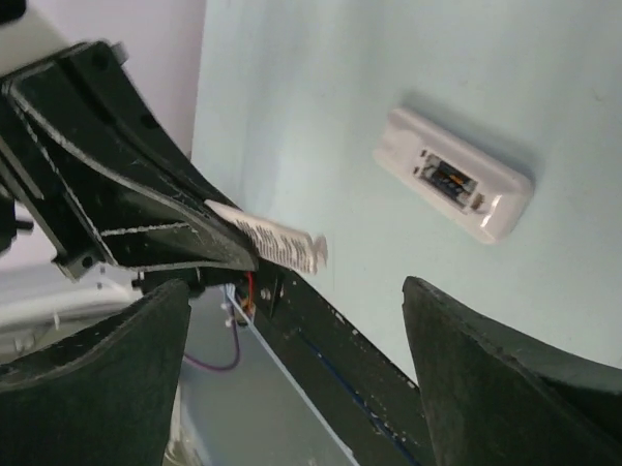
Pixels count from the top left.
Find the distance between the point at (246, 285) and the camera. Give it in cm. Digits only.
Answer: 60
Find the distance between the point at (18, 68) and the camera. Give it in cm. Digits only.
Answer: 19
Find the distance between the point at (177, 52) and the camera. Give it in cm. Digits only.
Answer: 75
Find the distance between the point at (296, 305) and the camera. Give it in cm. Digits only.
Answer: 51
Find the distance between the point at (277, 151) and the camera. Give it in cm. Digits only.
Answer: 53
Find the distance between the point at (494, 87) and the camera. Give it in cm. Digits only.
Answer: 29
